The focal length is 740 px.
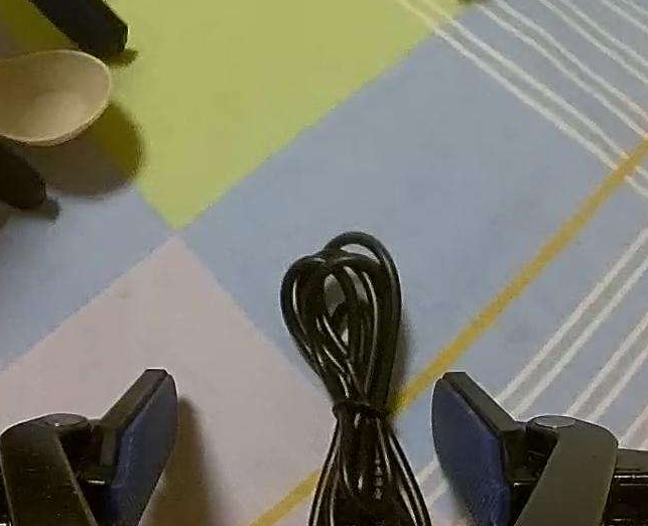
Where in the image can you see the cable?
[356,417]

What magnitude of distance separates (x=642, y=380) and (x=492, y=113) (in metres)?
0.080

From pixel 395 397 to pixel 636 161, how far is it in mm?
90

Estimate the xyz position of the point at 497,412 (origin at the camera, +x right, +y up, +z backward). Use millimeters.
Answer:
(28, -25, -119)

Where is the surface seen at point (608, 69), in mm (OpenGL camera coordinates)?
(82, 54, -198)

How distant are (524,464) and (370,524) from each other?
0.173 ft

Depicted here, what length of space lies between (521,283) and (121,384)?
0.316ft

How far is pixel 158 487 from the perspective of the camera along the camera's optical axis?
0.157 metres

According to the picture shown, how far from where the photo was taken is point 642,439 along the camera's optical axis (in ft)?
0.509

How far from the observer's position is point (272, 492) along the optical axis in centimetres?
15.5

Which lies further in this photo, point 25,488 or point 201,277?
point 201,277

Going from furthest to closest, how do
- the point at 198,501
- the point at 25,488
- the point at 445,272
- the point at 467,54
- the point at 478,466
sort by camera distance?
the point at 467,54 > the point at 445,272 > the point at 198,501 > the point at 478,466 > the point at 25,488

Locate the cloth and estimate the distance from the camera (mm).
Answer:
[506,114], 193 mm

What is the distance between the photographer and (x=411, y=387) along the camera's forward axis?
0.540 ft

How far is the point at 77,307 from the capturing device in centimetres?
17.6

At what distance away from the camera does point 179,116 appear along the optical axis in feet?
0.649

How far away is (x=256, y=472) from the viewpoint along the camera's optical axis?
0.157 metres

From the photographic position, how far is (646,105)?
192 mm

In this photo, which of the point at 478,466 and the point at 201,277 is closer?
the point at 478,466
